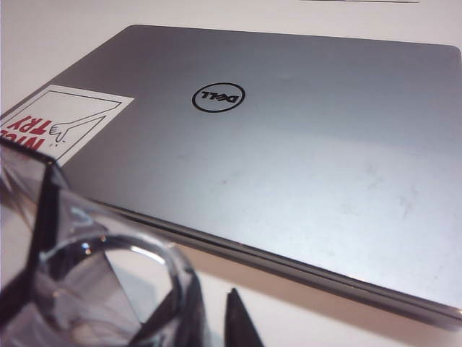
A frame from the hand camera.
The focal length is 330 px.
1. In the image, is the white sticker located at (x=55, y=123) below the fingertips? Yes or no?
no
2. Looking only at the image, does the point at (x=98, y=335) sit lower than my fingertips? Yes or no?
yes
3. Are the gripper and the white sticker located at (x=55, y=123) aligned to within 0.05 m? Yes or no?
no
